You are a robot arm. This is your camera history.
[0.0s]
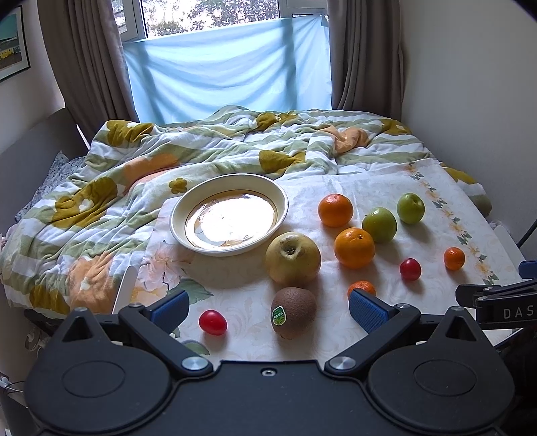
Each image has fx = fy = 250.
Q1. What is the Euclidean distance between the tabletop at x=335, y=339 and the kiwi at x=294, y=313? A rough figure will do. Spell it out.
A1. Six centimetres

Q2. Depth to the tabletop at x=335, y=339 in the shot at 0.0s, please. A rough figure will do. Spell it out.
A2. Twenty-six centimetres

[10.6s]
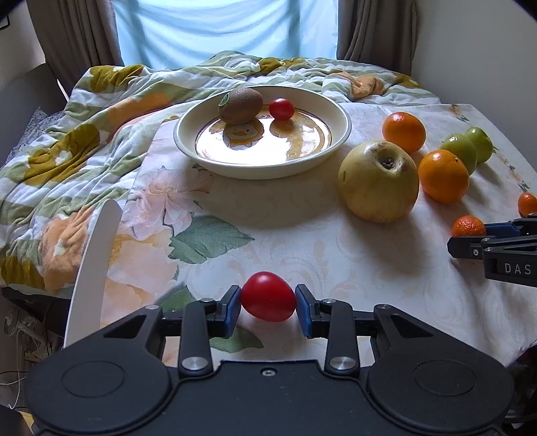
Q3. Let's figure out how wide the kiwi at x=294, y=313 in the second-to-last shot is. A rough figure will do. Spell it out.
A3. Five centimetres

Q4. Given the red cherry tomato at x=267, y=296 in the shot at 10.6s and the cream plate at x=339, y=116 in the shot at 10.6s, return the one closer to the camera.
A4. The red cherry tomato

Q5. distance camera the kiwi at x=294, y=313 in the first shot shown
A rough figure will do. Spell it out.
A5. Twenty-five centimetres

